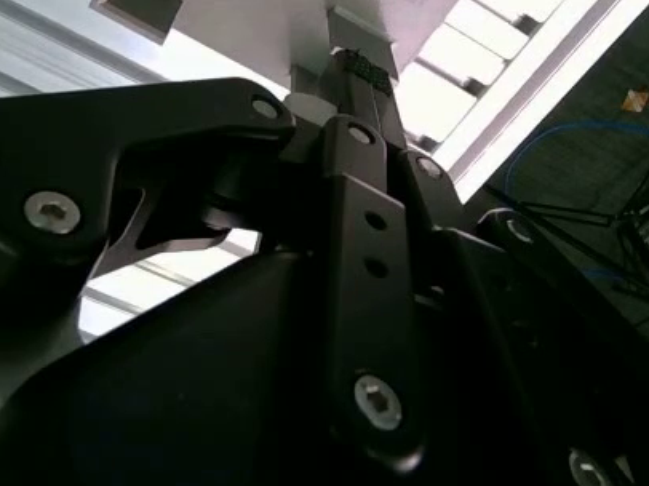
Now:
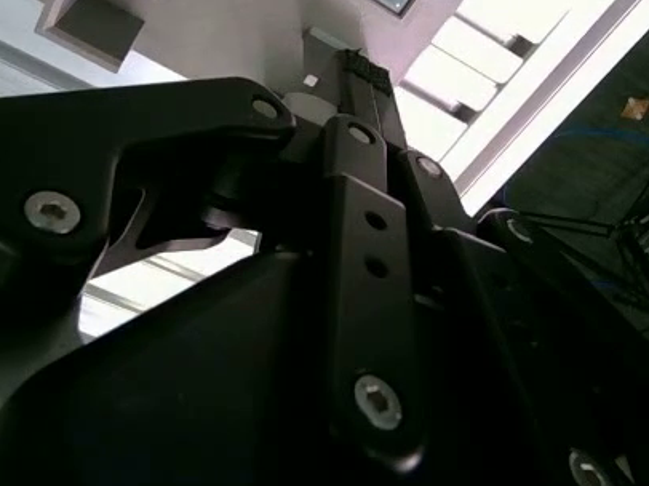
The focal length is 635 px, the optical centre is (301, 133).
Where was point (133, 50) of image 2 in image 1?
[173, 26]
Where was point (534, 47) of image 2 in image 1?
[539, 25]
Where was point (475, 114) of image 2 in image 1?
[484, 88]
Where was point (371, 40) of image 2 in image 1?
[389, 19]
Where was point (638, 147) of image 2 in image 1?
[638, 139]
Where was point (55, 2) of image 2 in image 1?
out of view
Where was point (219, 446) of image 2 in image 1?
on the gripper
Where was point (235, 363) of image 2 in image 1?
on the gripper
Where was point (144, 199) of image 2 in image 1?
on the gripper
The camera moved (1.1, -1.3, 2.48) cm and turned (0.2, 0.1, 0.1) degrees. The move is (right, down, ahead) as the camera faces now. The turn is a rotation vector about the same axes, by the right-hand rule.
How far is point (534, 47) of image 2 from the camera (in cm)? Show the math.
Match in image 1: (539, 25)
Lens distortion: small
With the camera's turn undone = (539, 25) rotated by (-0.2, -0.1, -0.1) degrees = (537, 27)
Parallax in y = 27 - 47 = -20 px
Pixels from centre = 27 - 133 = -106 px
Depth = (focal length · move down - pixels from centre · move ahead) / parallax = (635 · (-1.3) - (-106) · 2.48) / (-20) = (-825.5 - (-262.88)) / (-20) = -562.62 / (-20) = 28.1 cm
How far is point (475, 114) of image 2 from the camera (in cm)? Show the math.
Match in image 1: (484, 88)
Lens distortion: small
With the camera's turn undone = (484, 88) rotated by (-0.2, -0.1, -0.1) degrees = (483, 90)
Parallax in y = 90 - 114 = -24 px
Pixels from centre = 90 - 133 = -43 px
Depth = (focal length · move down - pixels from centre · move ahead) / parallax = (635 · (-1.3) - (-43) · 2.48) / (-24) = (-825.5 - (-106.64)) / (-24) = -718.86 / (-24) = 30.0 cm
